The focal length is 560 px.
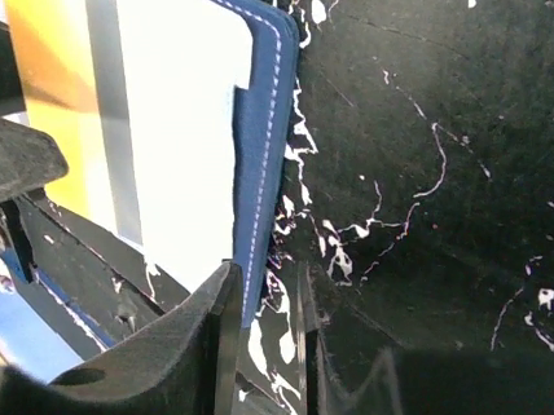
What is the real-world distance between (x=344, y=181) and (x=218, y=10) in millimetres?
49

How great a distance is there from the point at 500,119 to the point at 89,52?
117mm

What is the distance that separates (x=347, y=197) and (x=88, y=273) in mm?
215

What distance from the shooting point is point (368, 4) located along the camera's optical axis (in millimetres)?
107

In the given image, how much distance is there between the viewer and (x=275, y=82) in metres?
0.129

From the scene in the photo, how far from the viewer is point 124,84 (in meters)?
0.159

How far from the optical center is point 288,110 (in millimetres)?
134

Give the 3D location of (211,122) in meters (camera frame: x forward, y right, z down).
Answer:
(0.146, -0.017, -0.022)

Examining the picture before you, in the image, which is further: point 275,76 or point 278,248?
point 278,248

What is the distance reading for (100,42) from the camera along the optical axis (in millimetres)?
158

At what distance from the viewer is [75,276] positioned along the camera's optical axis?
328mm

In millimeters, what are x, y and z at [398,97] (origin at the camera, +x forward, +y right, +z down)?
(111, 24, -22)

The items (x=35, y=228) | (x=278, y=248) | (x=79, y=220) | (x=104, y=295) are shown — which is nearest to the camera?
(x=278, y=248)

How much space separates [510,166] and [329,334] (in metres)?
0.045

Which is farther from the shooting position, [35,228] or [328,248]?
[35,228]

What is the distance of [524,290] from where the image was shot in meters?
0.109

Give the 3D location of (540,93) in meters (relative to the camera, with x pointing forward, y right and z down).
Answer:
(0.091, 0.043, -0.019)

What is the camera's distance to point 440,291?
126 mm

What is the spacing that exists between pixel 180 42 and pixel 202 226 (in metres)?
0.056

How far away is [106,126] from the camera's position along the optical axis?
0.173 m

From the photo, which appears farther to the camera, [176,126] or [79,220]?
[79,220]

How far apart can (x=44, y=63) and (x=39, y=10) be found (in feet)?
0.055

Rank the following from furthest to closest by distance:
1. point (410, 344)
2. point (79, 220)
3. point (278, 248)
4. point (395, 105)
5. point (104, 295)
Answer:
point (104, 295)
point (79, 220)
point (278, 248)
point (410, 344)
point (395, 105)
